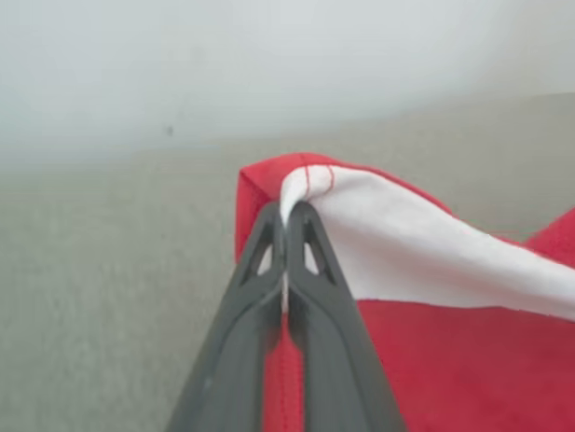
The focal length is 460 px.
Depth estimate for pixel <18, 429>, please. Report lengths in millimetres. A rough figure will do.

167 mm

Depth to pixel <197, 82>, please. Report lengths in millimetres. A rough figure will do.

475 mm

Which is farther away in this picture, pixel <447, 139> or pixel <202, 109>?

pixel <202, 109>

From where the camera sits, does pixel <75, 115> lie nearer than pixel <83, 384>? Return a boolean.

false

